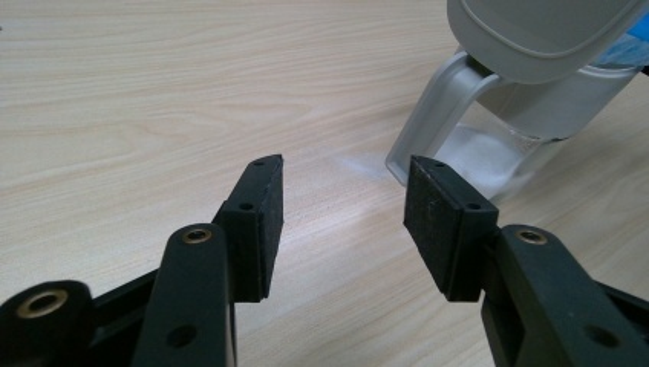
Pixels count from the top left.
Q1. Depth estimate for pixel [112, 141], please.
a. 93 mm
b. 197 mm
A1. b

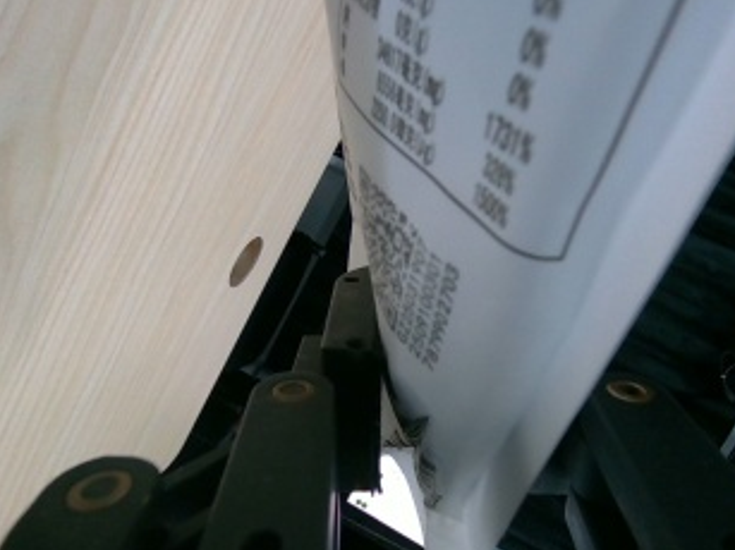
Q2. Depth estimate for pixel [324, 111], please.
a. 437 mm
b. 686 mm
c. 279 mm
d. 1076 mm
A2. a

